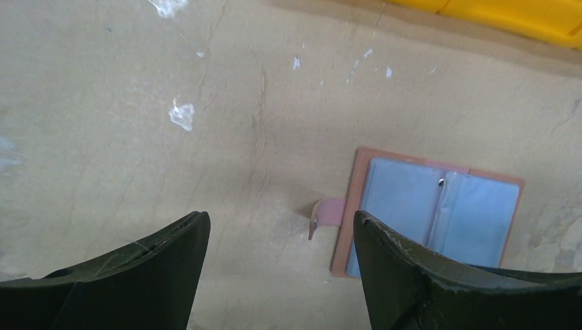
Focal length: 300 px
From the camera's viewpoint, the farther of pixel (x=539, y=73) and pixel (x=153, y=276) is pixel (x=539, y=73).
Pixel (x=544, y=168) and pixel (x=153, y=276) sit about 32.4 centimetres from each other.
The distance from the camera to pixel (x=544, y=168) is 26.5 centimetres.
Between pixel (x=467, y=106) and pixel (x=520, y=17), the lens is nearest to pixel (x=520, y=17).
The distance between the lens and pixel (x=391, y=123) is 22.7 centimetres.
